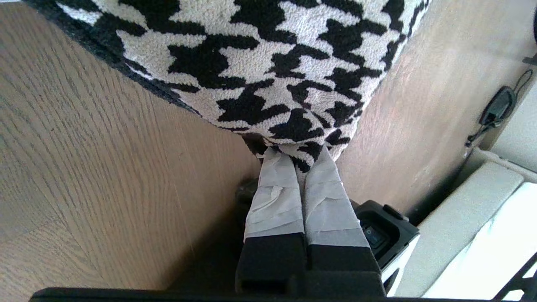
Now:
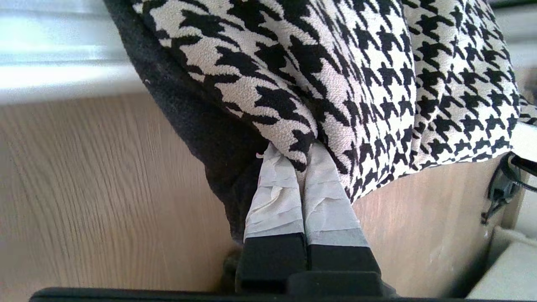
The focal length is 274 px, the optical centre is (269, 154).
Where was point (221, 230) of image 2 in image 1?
[235, 164]
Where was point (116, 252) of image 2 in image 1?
[125, 194]
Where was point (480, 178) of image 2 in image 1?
[479, 104]
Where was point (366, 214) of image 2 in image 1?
[374, 140]
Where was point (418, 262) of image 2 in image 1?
[405, 181]
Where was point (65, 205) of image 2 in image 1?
[57, 148]
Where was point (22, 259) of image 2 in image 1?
[19, 208]
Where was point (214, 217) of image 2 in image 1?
[228, 151]
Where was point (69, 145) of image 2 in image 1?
[47, 71]
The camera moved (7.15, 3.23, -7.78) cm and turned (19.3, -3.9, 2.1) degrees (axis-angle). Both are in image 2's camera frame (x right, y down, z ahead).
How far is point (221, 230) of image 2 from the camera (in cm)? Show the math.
Same point in image 1: (235, 164)
Lens distortion: small
With the camera's turn undone = (235, 164) rotated by (-19.3, 3.9, -2.1) degrees = (254, 262)
Disparity in x = 254 - 221 = 33 px
Pixels from centre = 254 - 269 = -15 px
Depth = (focal length · move right - pixels from centre · move ahead) / disparity = (274 · 7.15 - (-15) · (-7.78)) / 33 = (1959.1 - 116.7) / 33 = 1842.4 / 33 = 55.8 cm
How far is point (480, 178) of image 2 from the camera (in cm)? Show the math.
Same point in image 1: (479, 104)
Lens distortion: small
With the camera's turn undone = (479, 104) rotated by (-19.3, 3.9, -2.1) degrees = (508, 189)
Disparity in x = 508 - 480 = 28 px
Pixels from centre = 508 - 269 = 239 px
Depth = (focal length · move right - pixels from centre · move ahead) / disparity = (274 · 7.15 - 239 · (-7.78)) / 28 = (1959.1 - (-1859.42)) / 28 = 3818.52 / 28 = 136.4 cm
